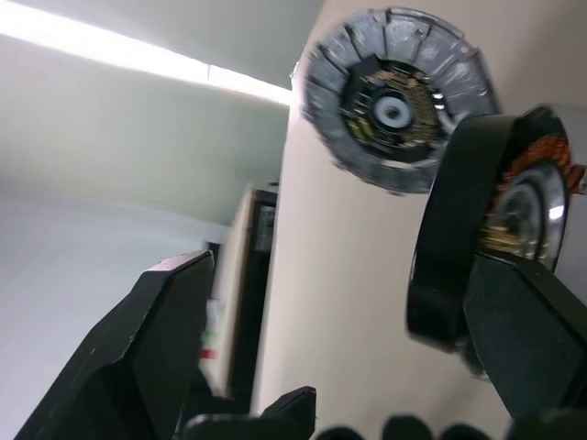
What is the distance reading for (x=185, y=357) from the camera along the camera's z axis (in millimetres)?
80

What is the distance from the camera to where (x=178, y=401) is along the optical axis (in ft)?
0.249

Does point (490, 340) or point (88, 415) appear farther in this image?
point (490, 340)

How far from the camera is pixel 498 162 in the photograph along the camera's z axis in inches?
4.16

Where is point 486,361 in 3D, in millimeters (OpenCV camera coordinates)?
(48, 35, 87)

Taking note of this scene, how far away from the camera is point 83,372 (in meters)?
0.057

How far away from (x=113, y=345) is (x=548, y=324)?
3.11 inches

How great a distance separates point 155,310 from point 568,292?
8.2 centimetres

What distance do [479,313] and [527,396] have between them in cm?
2.2

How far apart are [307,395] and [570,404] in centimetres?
17.0

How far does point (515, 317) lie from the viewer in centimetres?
7.6

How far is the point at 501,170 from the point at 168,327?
0.100 metres

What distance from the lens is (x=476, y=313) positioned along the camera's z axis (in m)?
0.092

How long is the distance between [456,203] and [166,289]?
0.083m

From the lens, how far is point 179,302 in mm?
78

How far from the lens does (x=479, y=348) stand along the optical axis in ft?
0.299

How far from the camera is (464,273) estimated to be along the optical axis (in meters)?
0.102

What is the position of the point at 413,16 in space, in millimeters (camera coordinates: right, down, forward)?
(45, -74, 130)

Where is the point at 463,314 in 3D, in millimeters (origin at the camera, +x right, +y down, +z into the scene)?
(51, 28, 105)

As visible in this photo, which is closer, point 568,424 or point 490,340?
point 568,424
